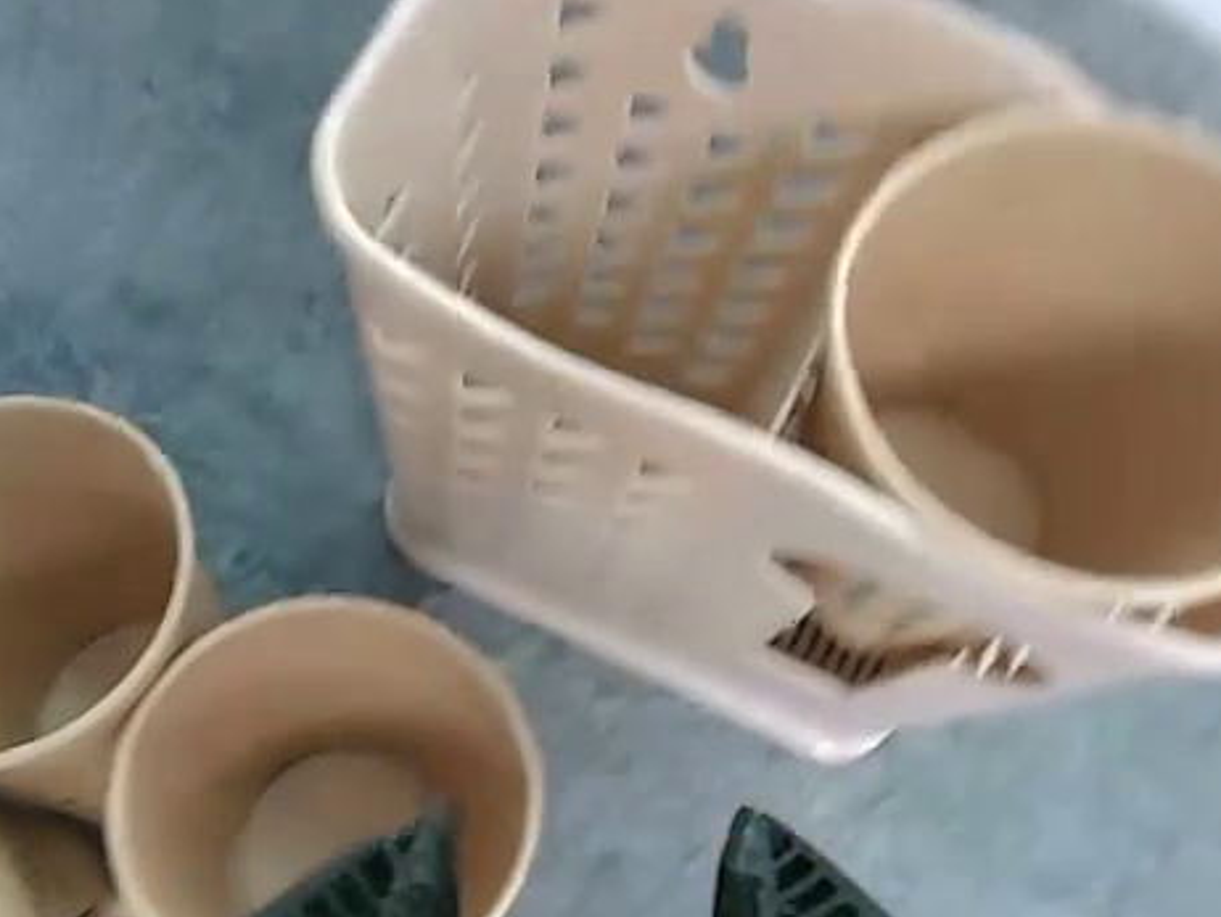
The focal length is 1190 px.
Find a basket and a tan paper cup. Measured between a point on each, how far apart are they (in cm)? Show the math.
Basket: at (590, 194), depth ≈ 24.4 cm
Tan paper cup: at (307, 722), depth ≈ 27.4 cm
Offset in the image plane ≈ 12.7 cm
Depth offset = 27.4 - 24.4 = 3.0 cm
Straight-line distance = sqrt(offset in the image plane^2 + depth offset^2) = sqrt(12.7^2 + 3.0^2) = 13.0 cm
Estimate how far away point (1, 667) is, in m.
0.27
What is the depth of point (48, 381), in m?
0.31
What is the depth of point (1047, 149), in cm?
16.9
